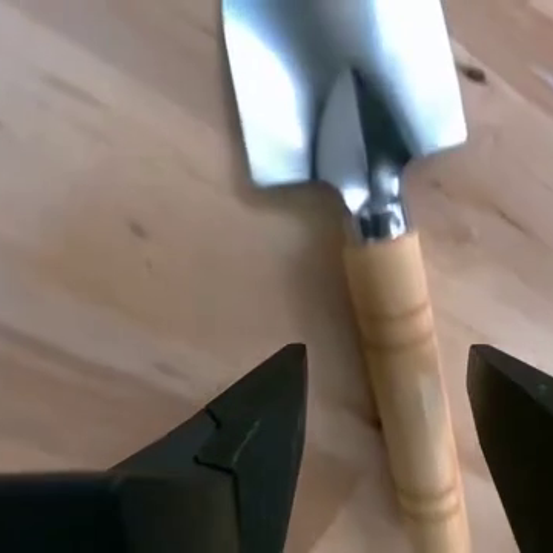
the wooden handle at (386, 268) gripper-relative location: 0.2 centimetres left / 1.6 centimetres up / 1.6 centimetres forward
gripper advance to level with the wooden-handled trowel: 2.2 centimetres
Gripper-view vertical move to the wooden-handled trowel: up
